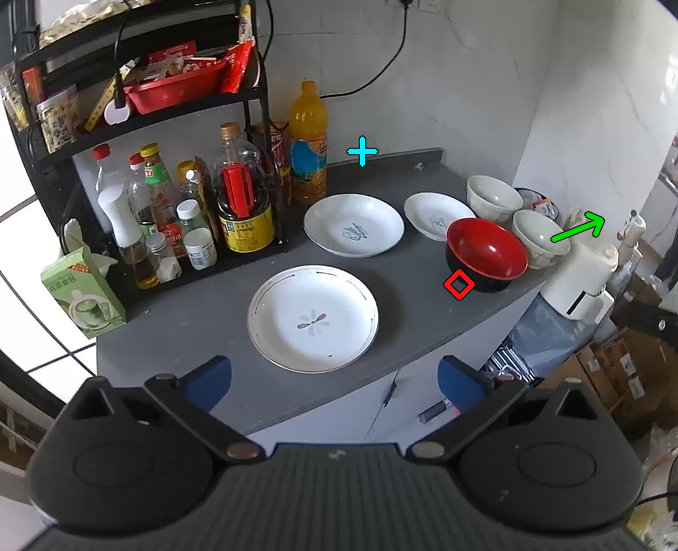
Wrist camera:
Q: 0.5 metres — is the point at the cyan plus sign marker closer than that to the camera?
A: no
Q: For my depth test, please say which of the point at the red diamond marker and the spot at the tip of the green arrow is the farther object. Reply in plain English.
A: The spot at the tip of the green arrow is more distant.
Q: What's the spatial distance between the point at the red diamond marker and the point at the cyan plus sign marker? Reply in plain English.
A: My estimate is 0.437 metres.
